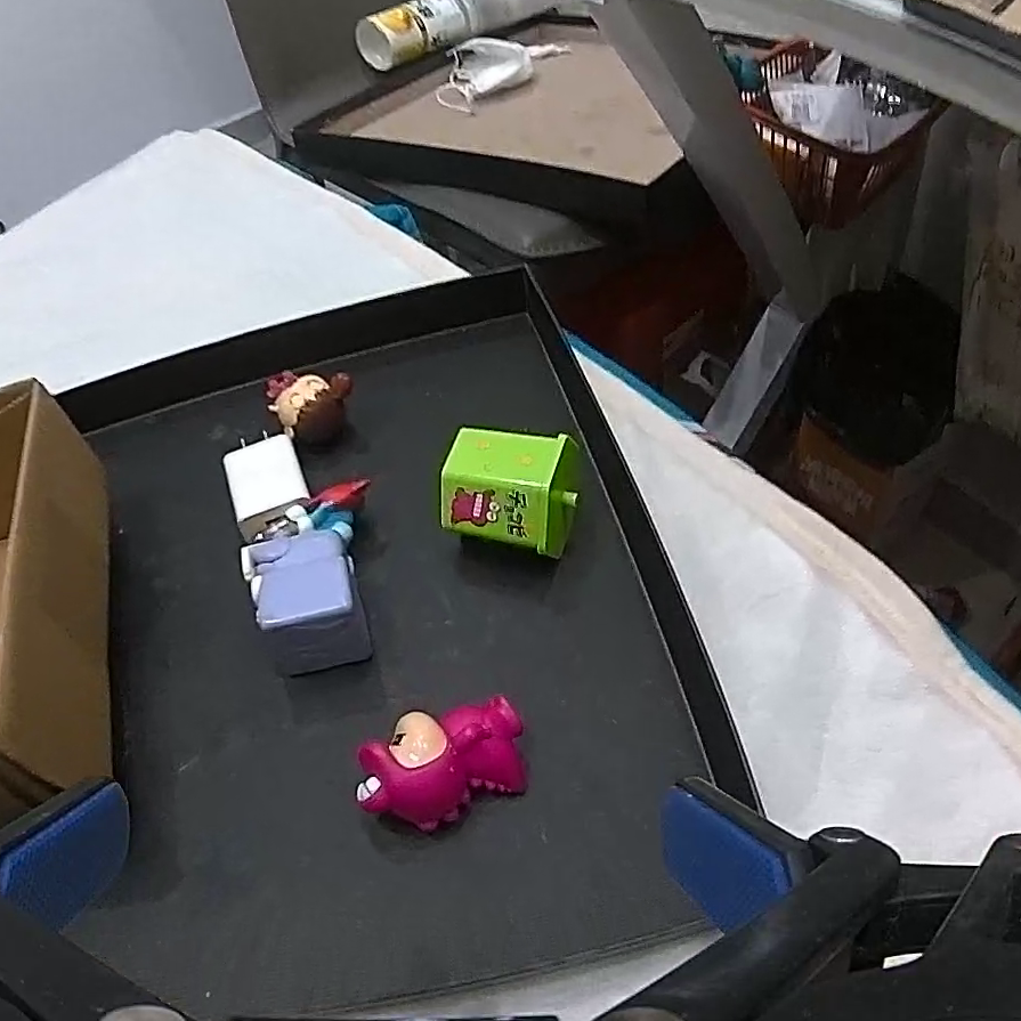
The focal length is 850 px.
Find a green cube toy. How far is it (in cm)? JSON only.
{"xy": [507, 494], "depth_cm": 35.3}
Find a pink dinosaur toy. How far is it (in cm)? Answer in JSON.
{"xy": [445, 761], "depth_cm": 30.6}
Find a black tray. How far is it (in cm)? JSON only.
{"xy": [646, 556], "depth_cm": 36.1}
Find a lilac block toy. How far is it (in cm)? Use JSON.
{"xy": [309, 606], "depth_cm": 33.8}
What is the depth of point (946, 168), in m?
0.52
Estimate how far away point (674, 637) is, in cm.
34.1
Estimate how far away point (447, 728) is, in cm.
31.5
